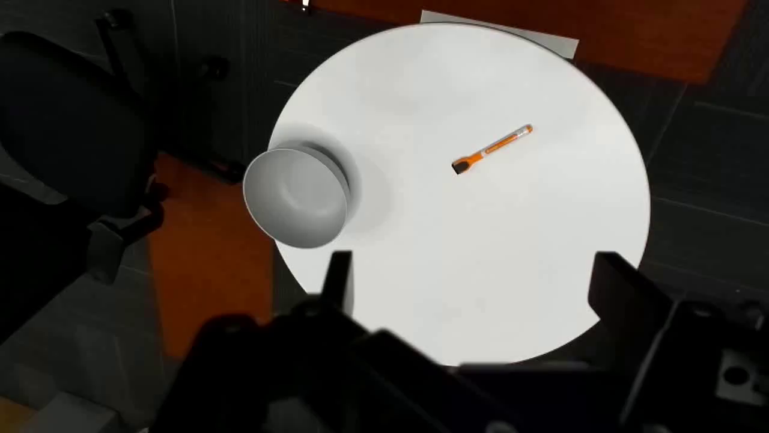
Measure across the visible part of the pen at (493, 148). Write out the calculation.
Actual size ~ 12.0 cm
Endpoints: (454, 169), (532, 129)
Size in pixels = sqrt((532 - 454)**2 + (169 - 129)**2) = 88 px
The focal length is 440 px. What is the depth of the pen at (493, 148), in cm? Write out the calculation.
Depth = focal length * actual size / size in pixels = 440 * 12.0 / 88 = 60.0 cm
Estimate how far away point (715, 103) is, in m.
1.11
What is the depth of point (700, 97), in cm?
111.3
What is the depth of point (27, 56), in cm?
92.6
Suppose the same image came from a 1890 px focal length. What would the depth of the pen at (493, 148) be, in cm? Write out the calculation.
Depth = focal length * actual size / size in pixels = 1890 * 12.0 / 88 = 257.7 cm
